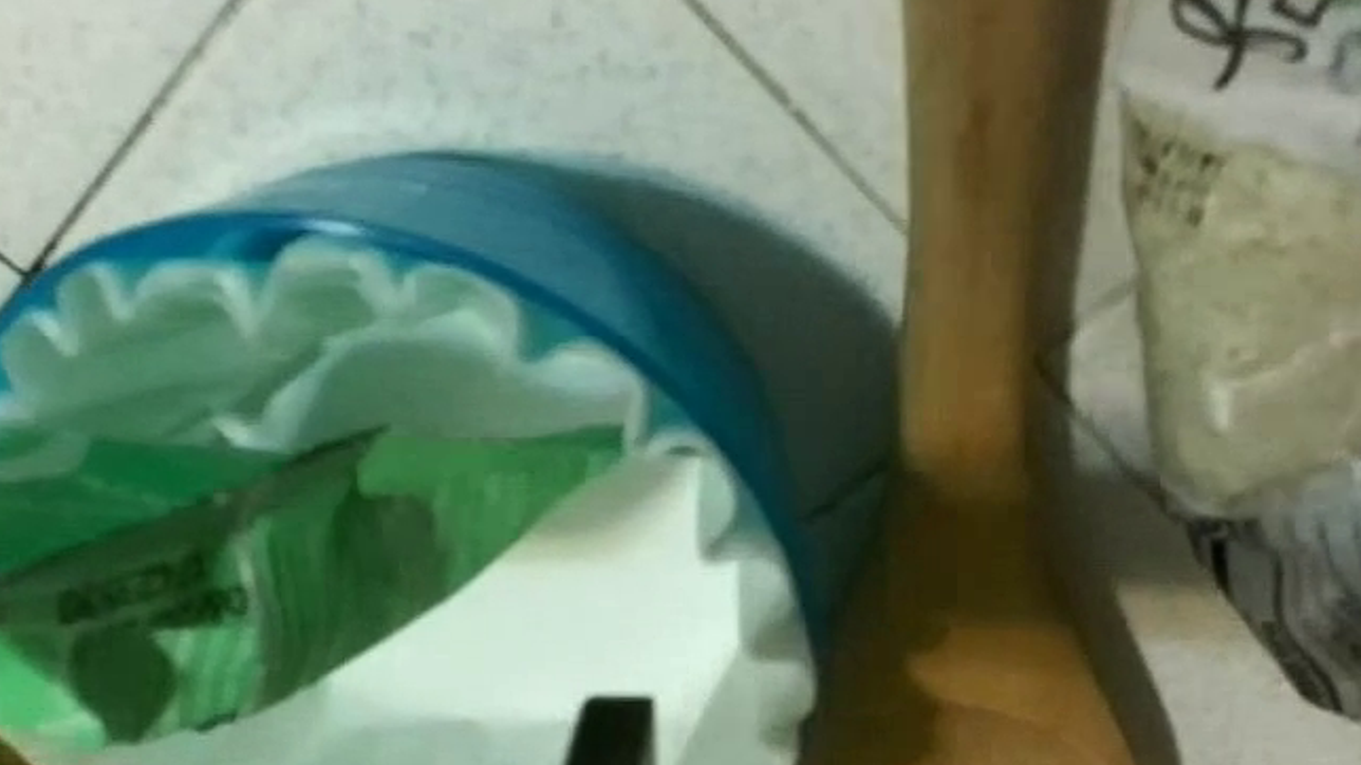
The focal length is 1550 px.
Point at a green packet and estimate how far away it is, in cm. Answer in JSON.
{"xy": [102, 592], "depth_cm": 15.1}
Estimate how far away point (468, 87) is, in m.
0.209
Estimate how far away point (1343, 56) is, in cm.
14.7
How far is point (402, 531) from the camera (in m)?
0.174
